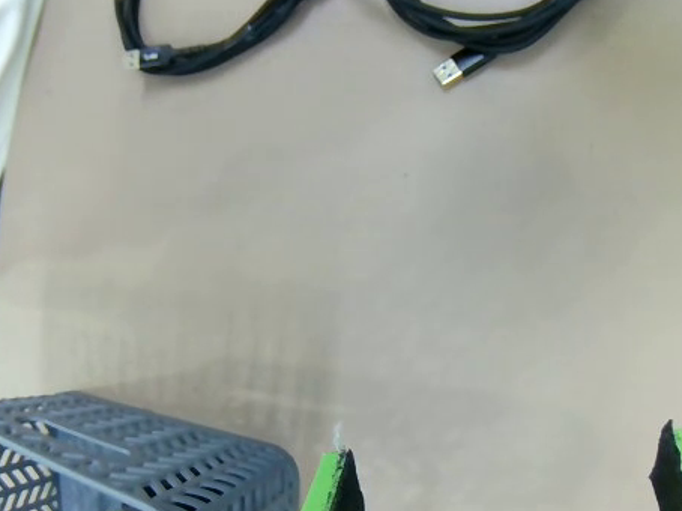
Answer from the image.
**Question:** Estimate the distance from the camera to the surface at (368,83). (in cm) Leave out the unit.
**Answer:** 29.8

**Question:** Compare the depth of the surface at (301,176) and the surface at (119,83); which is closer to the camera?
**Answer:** surface at (301,176)

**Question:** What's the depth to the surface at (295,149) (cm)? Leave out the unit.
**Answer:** 31.0

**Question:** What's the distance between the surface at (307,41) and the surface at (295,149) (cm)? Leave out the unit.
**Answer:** 6.8

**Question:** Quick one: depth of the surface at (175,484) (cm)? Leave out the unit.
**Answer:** 21.6

